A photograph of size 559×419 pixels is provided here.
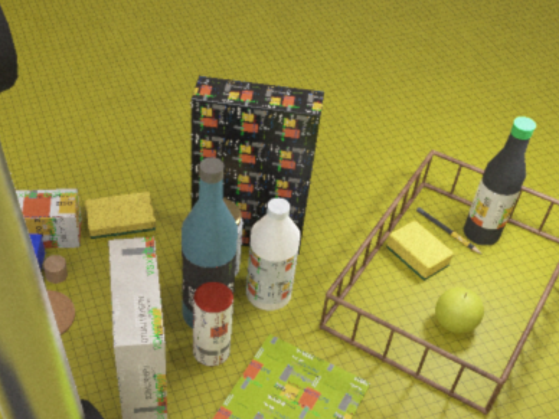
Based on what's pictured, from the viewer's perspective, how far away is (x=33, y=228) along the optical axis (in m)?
1.241

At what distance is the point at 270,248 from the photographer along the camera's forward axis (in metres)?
1.135

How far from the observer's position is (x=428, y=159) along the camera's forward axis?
138.0 centimetres

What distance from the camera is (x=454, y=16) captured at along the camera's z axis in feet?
6.073

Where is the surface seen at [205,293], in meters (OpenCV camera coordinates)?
(-0.099, 0.112, 1.072)

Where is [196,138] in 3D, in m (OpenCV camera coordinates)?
(-0.120, -0.103, 1.169)

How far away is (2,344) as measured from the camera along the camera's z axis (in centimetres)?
73.1

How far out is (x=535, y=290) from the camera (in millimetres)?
1305

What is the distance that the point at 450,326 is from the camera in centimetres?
120.1

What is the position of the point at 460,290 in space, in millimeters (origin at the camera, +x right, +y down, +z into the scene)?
(262, 119, 1212)

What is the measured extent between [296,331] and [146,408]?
0.281 meters

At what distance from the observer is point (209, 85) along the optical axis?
1.142m

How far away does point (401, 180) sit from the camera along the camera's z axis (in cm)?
146.0
